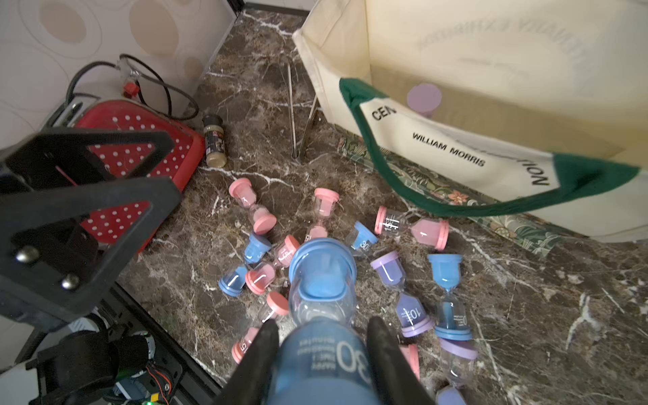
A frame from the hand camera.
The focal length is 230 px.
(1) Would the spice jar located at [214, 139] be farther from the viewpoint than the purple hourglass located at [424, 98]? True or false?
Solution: True
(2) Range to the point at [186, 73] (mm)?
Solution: About 615 mm
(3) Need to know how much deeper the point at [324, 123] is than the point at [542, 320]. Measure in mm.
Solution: About 161 mm
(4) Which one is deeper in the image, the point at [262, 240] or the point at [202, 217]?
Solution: The point at [202, 217]
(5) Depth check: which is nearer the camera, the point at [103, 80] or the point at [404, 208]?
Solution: The point at [404, 208]
